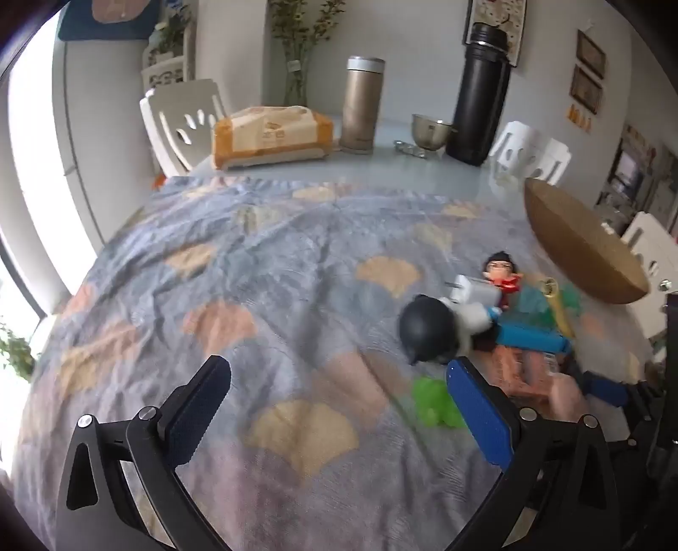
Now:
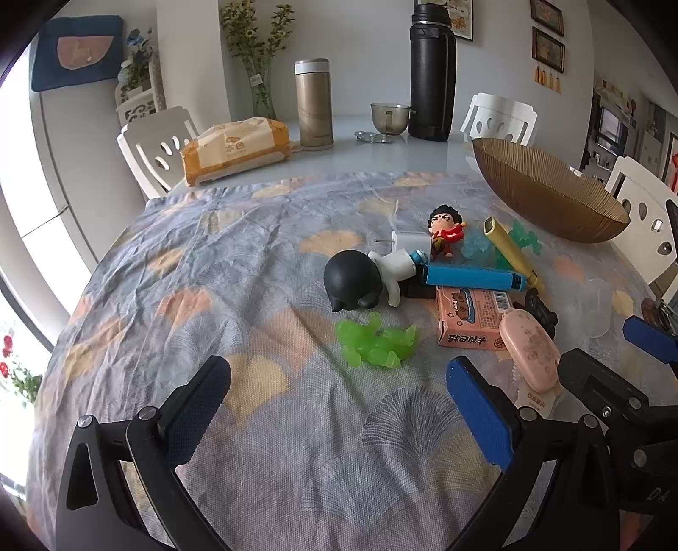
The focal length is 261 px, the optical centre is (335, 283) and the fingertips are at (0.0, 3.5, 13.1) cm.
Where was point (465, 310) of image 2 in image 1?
[526, 372]
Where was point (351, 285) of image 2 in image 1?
[433, 339]
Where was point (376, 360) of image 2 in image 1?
[454, 422]
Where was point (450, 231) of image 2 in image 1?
[508, 281]
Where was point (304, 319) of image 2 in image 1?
[372, 366]
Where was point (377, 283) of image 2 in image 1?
[453, 337]
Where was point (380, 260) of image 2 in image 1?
[455, 309]
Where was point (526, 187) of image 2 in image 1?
[570, 241]
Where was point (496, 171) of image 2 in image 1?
[544, 219]
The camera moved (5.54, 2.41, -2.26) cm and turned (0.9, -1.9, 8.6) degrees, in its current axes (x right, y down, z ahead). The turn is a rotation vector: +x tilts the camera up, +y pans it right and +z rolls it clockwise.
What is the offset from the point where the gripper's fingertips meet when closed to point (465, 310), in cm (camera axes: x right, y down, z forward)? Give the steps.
Same point in image 1: (526, 372)
Lens distortion: too large to triangulate
Estimated depth ≈ 14.9 cm
Right of the camera ≈ 8.2 cm
Down from the camera ≈ 1.7 cm
From the fingertips = (right, down, depth) - fingertips = (8.2, 1.7, 14.9) - (0.0, 3.5, 13.1) = (8.2, -1.8, 1.8) cm
Would the fingertips close on that exact spot? no
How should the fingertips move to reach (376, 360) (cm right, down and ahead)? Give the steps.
Same point in image 1: (454, 422)
Lens distortion: too large to triangulate
Estimated depth ≈ 13.4 cm
Right of the camera ≈ 2.2 cm
Down from the camera ≈ 4.1 cm
From the fingertips = (right, down, depth) - fingertips = (2.2, 4.1, 13.4) - (0.0, 3.5, 13.1) = (2.2, 0.6, 0.3) cm
Would the fingertips close on that exact spot? maybe
